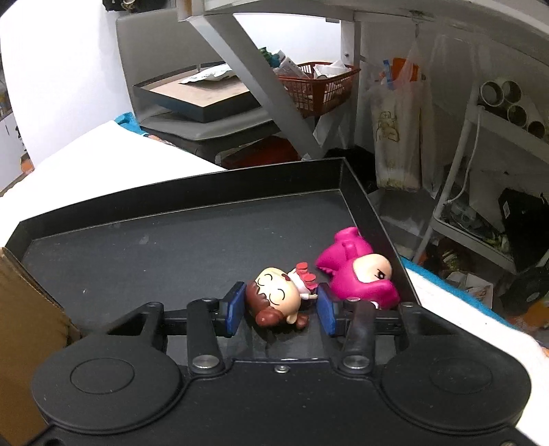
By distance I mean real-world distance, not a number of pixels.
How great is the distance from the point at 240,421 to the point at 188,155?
0.330 metres

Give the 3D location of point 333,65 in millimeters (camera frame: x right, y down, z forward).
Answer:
(123, -385, 516)

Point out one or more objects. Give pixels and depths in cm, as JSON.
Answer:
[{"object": "small doll", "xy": [278, 297], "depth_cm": 12.1}, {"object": "metal table leg", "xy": [261, 82], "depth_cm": 35.4}, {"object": "red basket", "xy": [319, 86], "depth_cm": 40.8}, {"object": "black tray", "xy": [172, 240], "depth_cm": 20.5}]

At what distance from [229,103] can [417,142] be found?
0.385 metres

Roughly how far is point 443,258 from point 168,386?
0.706m

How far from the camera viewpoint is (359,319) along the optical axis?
0.259 feet

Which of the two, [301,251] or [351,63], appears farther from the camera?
[351,63]

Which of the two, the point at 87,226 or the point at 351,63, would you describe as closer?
the point at 87,226

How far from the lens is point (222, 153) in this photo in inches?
18.98

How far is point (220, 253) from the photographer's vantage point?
0.633 ft

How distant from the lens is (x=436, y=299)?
143 mm

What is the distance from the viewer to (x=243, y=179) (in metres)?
0.220

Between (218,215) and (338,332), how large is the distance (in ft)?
0.523

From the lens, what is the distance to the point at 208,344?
2.51 inches

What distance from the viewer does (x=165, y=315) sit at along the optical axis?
8.8 centimetres

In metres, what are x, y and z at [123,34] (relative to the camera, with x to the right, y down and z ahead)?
(-0.497, -0.598, 0.508)

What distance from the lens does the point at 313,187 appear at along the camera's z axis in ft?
0.767

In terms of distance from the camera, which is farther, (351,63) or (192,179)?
(351,63)
